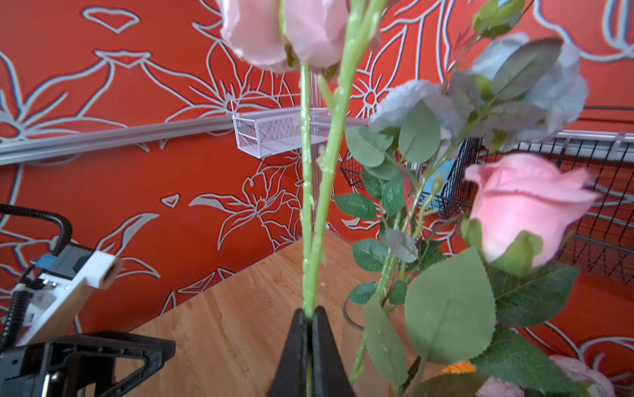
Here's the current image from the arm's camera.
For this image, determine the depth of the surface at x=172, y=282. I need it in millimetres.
around 632 mm
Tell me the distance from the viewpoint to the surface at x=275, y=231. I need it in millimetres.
around 816 mm
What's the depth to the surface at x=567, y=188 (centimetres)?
around 9.5 cm
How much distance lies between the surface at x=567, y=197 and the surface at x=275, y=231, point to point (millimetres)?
around 771 mm
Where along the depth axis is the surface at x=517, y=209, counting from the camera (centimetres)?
around 10.6 cm
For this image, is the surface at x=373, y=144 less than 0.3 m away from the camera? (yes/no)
yes
